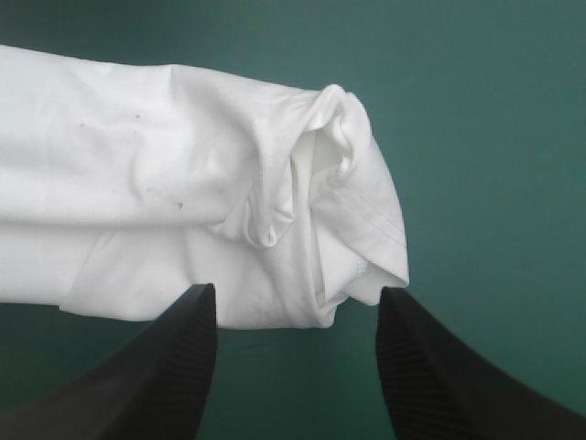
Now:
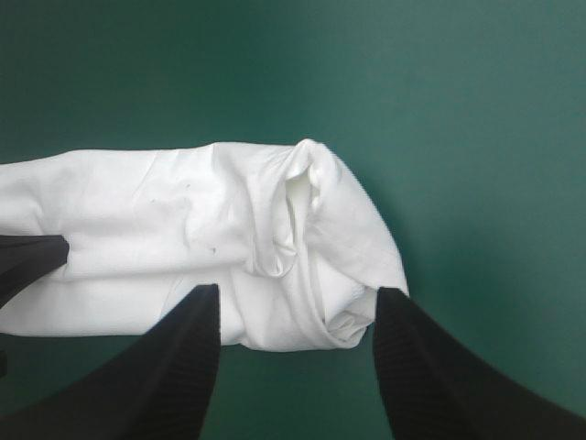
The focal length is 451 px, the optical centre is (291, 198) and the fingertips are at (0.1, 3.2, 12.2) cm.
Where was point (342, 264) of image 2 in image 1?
[354, 238]
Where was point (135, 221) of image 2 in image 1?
[45, 151]
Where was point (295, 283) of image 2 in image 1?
[288, 255]
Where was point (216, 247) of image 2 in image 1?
[184, 202]
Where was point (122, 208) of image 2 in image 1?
[21, 129]
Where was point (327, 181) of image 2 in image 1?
[360, 141]
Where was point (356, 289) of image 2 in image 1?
[361, 266]
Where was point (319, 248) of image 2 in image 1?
[328, 218]
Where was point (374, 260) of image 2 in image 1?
[384, 236]
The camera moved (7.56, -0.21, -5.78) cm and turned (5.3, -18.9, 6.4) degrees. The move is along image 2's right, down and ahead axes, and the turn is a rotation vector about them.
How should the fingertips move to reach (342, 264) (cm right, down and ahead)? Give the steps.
In image 1: (354, 238)
Lens distortion: small
Without the rotation = (354, 238) rotated by (-5.3, 18.9, -6.4) degrees = (528, 270)
Parallax in x = 528 - 342 = 186 px
Pixels from centre = 528 - 291 = 237 px
Depth = (focal length * move right - pixels from centre * move ahead) / parallax = (451 * 7.56 - 237 * (-5.78)) / 186 = (3409.56 - (-1369.86)) / 186 = 4779.42 / 186 = 25.7 cm
Right of the camera = (x - centre x) * depth / focal length = (342 - 291) * 25.7 / 451 = 2.9 cm
Down from the camera = (y - centre y) * depth / focal length = (264 - 198) * 25.7 / 451 = 3.8 cm
Offset = (right, down, depth) - fingertips = (2.9, 3.8, 25.7) - (0.1, 3.2, 12.2) = (2.8, 0.6, 13.5) cm
Between the fingers? no
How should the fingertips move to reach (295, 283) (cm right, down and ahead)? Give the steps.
In image 1: (288, 255)
Lens distortion: small
Without the rotation = (288, 255) rotated by (-5.3, 18.9, -6.4) degrees = (453, 294)
Parallax in x = 453 - 295 = 158 px
Pixels from centre = 453 - 291 = 162 px
Depth = (focal length * move right - pixels from centre * move ahead) / parallax = (451 * 7.56 - 162 * (-5.78)) / 158 = (3409.56 - (-936.36)) / 158 = 4345.92 / 158 = 27.5 cm
Right of the camera = (x - centre x) * depth / focal length = (295 - 291) * 27.5 / 451 = 0.2 cm
Down from the camera = (y - centre y) * depth / focal length = (283 - 198) * 27.5 / 451 = 5.2 cm
Offset = (right, down, depth) - fingertips = (0.2, 5.2, 27.5) - (0.1, 3.2, 12.2) = (0.1, 2.0, 15.3) cm
Between the fingers? no
